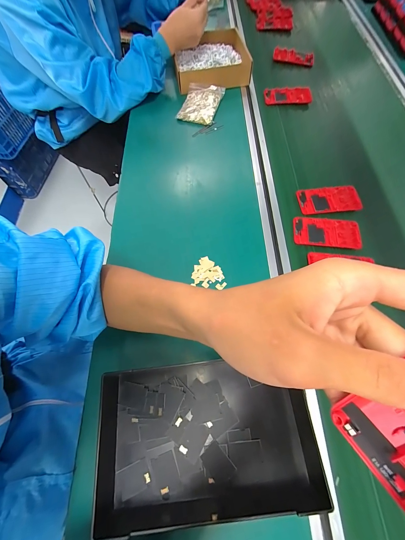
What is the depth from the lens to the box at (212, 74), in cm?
62.9
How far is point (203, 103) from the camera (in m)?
0.575
